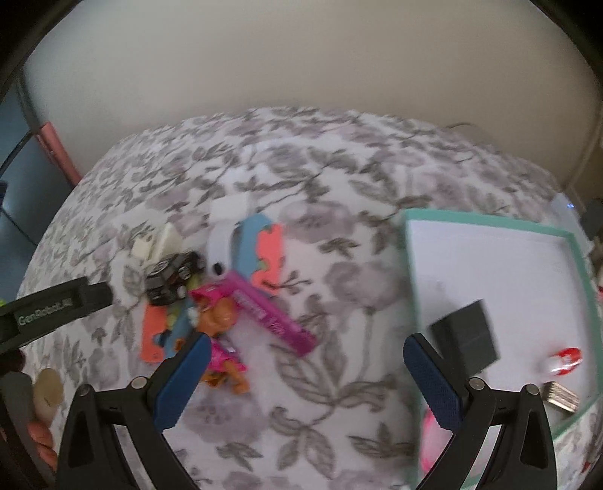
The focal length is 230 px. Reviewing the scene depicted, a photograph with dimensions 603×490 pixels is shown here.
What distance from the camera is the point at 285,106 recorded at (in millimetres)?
408

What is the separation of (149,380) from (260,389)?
107 mm

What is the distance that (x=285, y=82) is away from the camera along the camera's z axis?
36.2 centimetres

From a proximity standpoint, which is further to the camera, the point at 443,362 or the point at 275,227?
the point at 275,227

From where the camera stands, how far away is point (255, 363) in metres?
0.165

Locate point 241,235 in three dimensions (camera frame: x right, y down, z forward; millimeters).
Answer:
(-51, -24, 180)

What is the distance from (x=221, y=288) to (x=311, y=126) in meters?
0.308

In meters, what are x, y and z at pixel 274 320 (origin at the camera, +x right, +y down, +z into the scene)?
(-0.022, 0.038, 0.158)

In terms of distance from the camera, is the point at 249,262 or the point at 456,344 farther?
the point at 249,262

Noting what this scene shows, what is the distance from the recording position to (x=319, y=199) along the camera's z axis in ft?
0.795

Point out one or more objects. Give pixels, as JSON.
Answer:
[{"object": "tray", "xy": [414, 271]}]

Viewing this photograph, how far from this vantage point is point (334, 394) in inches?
5.84

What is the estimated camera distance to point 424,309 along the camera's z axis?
0.170 meters

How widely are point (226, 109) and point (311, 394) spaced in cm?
57.8

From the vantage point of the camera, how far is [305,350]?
0.161 meters

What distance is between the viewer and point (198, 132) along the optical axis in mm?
385

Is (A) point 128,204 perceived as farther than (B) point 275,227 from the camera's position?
Yes

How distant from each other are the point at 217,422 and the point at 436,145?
43.6 centimetres
